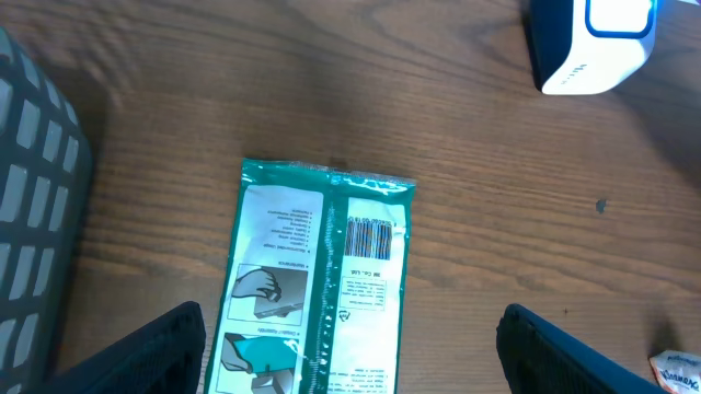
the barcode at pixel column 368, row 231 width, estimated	3.4cm
